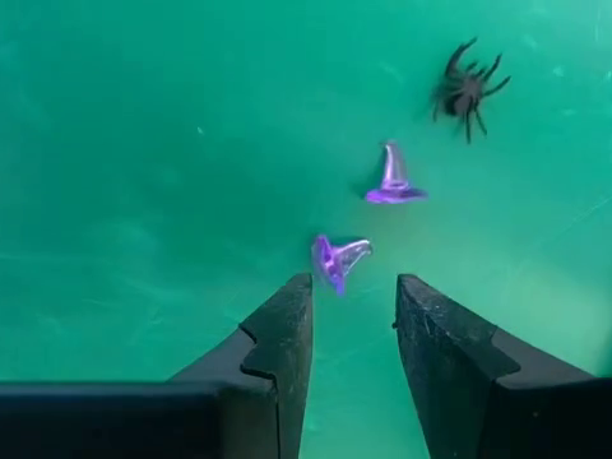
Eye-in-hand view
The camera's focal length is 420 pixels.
From the camera's viewpoint, should the purple witch hat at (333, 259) be moved left or right to close the sideways gap to the spider?
right
Reading the objects left to right like words in a sentence, does the spider come after or before the purple witch hat?
after
